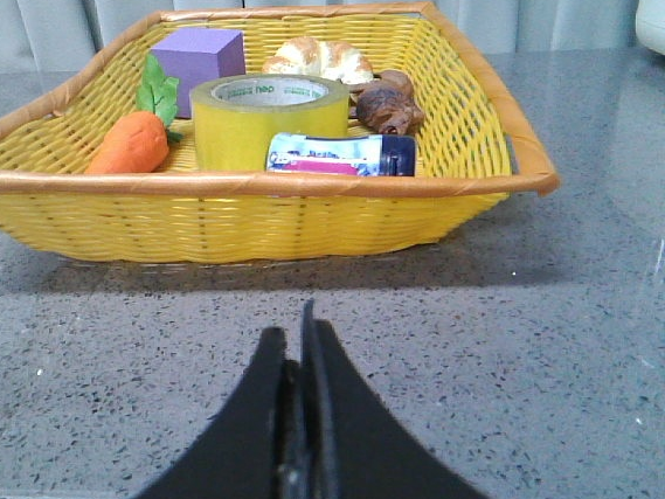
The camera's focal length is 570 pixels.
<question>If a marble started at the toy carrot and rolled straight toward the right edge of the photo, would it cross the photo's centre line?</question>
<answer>Yes.</answer>
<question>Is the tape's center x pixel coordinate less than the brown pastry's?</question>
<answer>Yes.</answer>
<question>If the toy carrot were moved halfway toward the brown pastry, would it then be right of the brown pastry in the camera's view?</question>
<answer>No.</answer>
